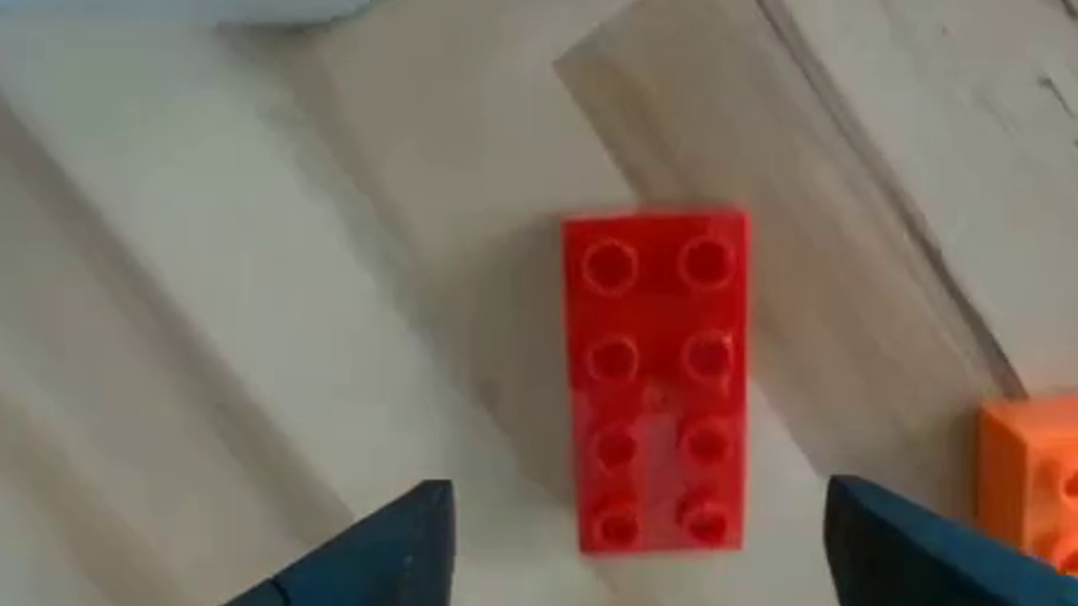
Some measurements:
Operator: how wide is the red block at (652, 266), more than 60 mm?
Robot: No.
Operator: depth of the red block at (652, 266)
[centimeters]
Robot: 13.4 cm.
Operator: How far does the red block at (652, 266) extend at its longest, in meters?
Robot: 0.063 m.
